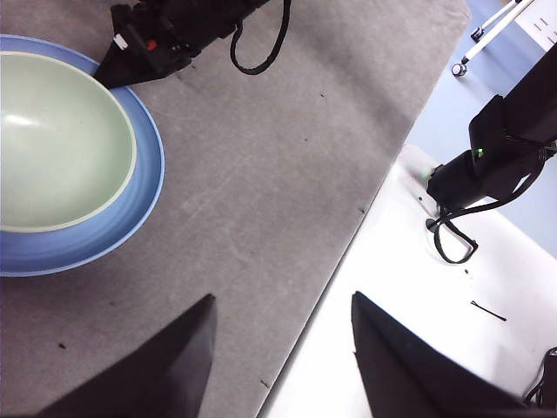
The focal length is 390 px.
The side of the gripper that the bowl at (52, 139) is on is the left.
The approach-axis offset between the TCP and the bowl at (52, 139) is 227 mm.
